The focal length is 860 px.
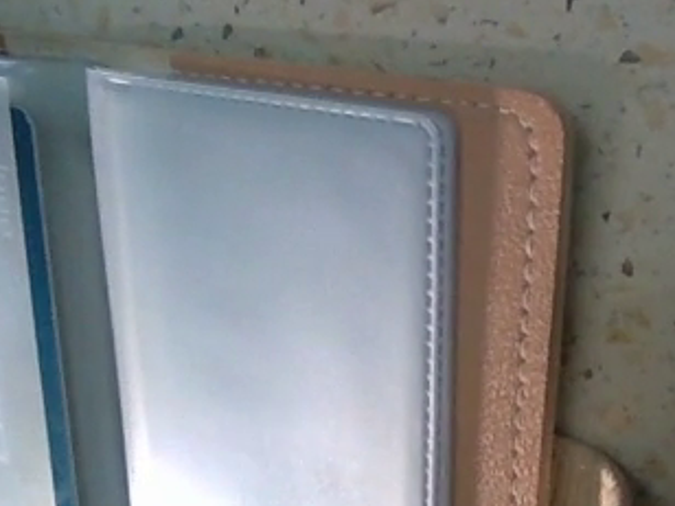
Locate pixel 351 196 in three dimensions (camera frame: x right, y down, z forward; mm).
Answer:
(2, -7, 105)

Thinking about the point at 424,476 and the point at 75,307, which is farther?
the point at 75,307

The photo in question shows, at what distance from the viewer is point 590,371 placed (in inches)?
3.77

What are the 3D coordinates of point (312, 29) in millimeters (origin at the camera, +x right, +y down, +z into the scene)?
(-3, -28, 111)

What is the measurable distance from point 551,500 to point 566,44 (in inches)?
2.12

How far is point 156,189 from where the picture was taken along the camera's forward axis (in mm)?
126

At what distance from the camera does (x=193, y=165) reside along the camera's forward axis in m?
0.121

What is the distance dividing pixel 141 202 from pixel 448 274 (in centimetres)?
5.1

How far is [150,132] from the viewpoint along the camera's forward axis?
0.124 meters

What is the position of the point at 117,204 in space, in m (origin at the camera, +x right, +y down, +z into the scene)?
(-0.031, -0.007, 0.132)

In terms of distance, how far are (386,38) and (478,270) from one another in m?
0.030

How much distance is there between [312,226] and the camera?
4.34 inches

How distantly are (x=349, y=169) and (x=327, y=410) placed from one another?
0.033 metres

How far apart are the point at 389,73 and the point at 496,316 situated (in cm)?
3.2

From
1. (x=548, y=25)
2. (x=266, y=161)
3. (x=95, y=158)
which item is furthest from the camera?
(x=95, y=158)

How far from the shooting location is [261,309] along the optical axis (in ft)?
0.391

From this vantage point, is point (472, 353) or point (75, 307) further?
point (75, 307)

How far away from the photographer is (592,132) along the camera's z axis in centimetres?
8.9

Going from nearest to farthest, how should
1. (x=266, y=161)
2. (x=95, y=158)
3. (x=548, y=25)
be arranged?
(x=548, y=25) < (x=266, y=161) < (x=95, y=158)

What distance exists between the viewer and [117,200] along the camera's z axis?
0.434 feet

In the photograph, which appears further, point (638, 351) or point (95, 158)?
point (95, 158)

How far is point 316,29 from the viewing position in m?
0.111
